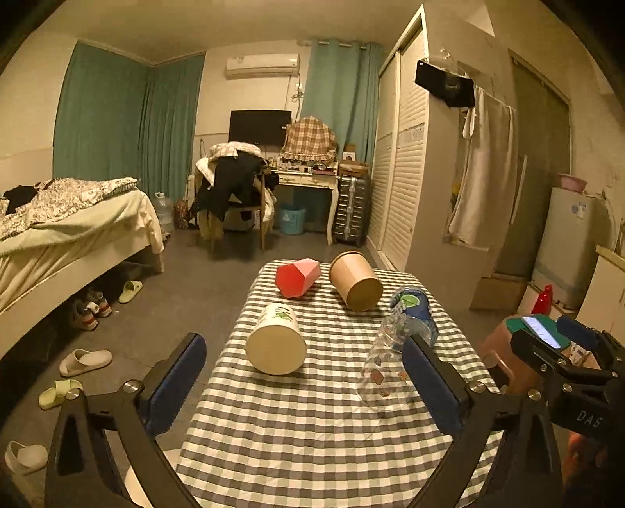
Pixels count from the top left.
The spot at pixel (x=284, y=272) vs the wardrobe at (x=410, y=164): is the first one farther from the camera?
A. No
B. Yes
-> A
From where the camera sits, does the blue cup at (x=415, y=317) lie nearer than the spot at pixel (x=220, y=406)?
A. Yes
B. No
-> B
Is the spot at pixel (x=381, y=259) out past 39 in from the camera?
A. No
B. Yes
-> B
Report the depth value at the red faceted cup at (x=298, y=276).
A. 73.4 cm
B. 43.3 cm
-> B
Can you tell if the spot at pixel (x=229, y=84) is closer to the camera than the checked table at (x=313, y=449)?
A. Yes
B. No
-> B
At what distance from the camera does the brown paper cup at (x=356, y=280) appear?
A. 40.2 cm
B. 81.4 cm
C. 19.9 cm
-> A
